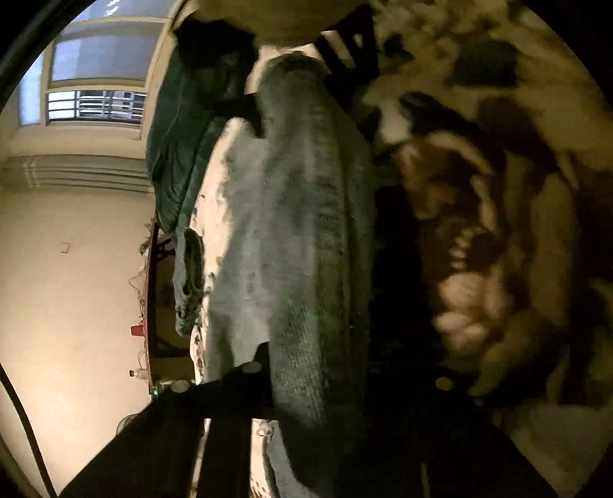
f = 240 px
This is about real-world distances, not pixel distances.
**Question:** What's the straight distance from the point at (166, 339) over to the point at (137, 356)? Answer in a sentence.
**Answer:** They're about 0.34 metres apart.

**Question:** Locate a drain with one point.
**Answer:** I'd need a view that shows the drain, and this one doesn't.

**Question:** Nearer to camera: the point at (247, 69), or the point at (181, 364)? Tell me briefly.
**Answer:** Looks like the point at (247, 69).

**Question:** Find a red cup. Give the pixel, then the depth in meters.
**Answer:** (137, 330), 1.26 metres

